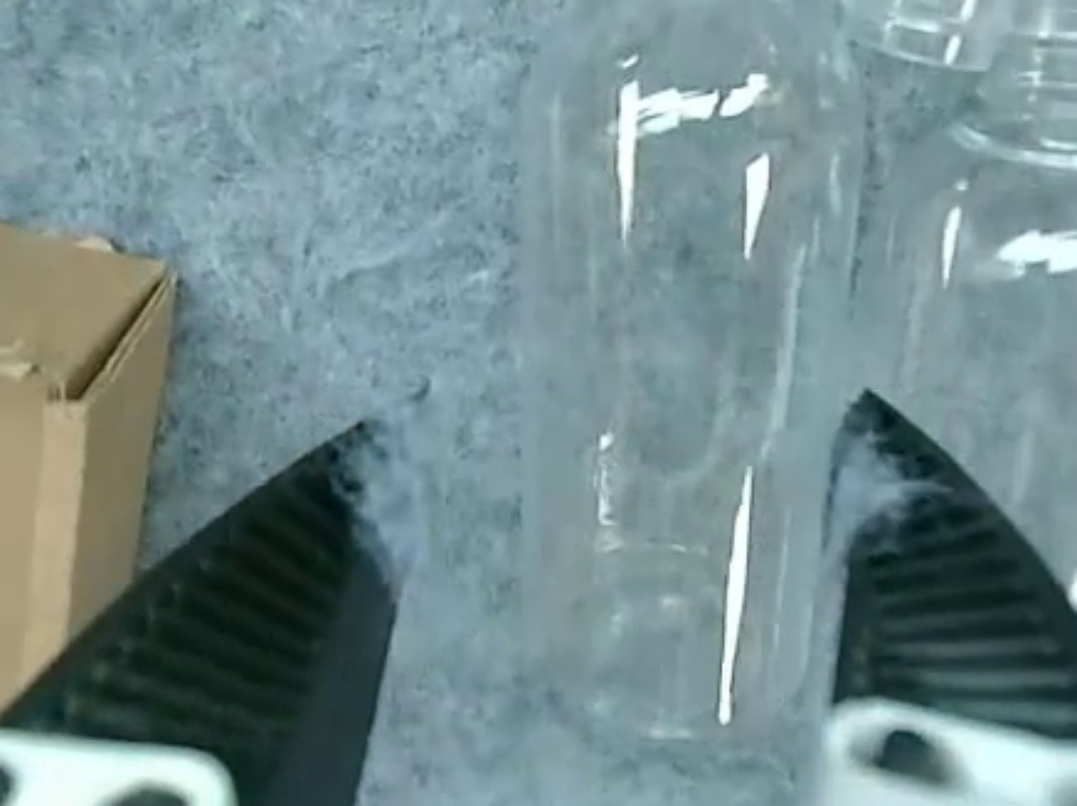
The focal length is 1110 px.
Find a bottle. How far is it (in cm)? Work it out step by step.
Location: (693, 126)
Edge pixels: (523, 284), (846, 296)
Span in the image = sqrt((846 - 523)^2 + (296 - 284)^2) = 323 px
Physical span ≈ 4.8 cm
Distance from the camera = focal length * physical span / span in the image = 1110 * 4.8 / 323 = 16.5 cm
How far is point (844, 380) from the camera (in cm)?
17.1
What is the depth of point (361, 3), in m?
0.15
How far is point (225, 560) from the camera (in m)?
0.10
